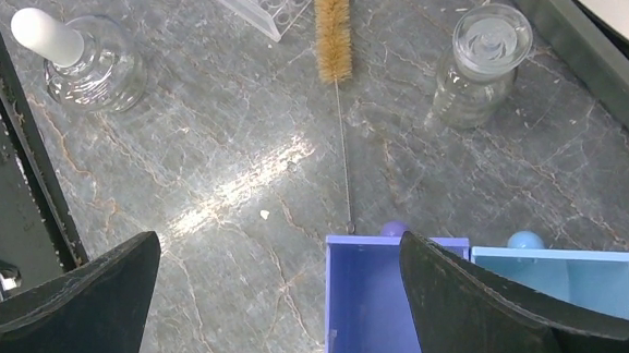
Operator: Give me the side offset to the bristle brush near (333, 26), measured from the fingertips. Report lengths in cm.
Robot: 4.0 cm right to line up with the bristle brush near (333, 26).
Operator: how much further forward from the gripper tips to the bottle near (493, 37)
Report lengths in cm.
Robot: Something like 11.9 cm.
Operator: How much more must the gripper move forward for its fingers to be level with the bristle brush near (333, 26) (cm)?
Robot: Looks like 21.3 cm.
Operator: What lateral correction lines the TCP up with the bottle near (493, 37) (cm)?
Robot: I'd say 11.1 cm right.
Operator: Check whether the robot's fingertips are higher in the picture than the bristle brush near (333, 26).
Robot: No.
